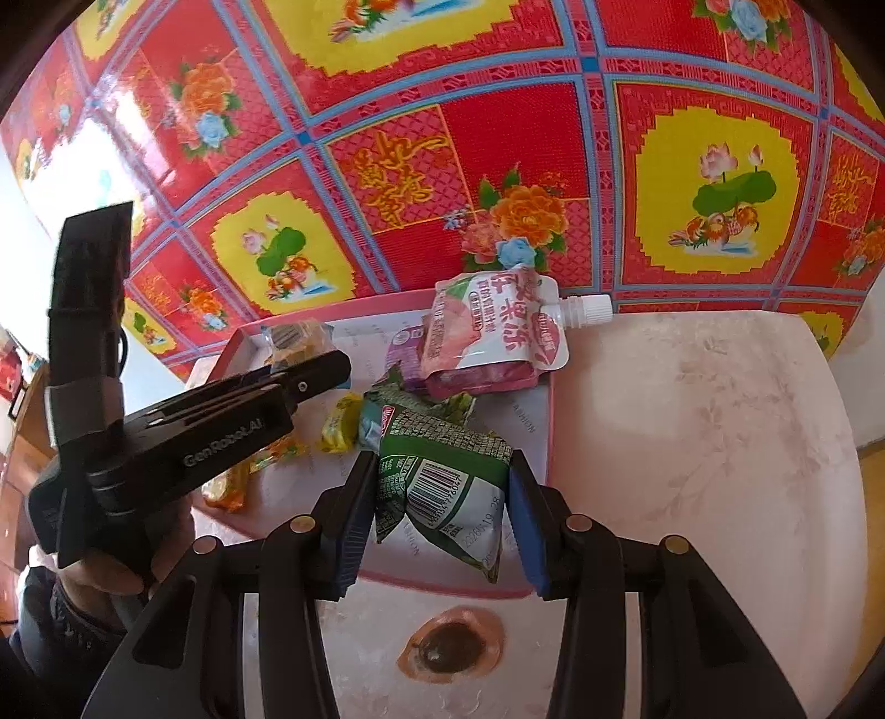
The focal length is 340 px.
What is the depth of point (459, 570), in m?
0.14
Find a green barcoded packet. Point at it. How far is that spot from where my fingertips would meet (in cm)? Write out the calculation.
Where the fingertips would meet: pixel (447, 463), depth ≈ 12.9 cm
Green barcoded packet: pixel (441, 475), depth ≈ 10.2 cm
Forward = object depth − fingertip depth = 10.2 − 12.9 = -2.7 cm
Right of the fingertips ≈ -0.2 cm
Down from the fingertips ≈ -0.4 cm
Total distance = √(forward² + right² + down²) = √((-2.7)² + (-0.2)² + (-0.4)²) = 2.7 cm
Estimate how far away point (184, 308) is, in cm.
27.5
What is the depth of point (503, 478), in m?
0.10
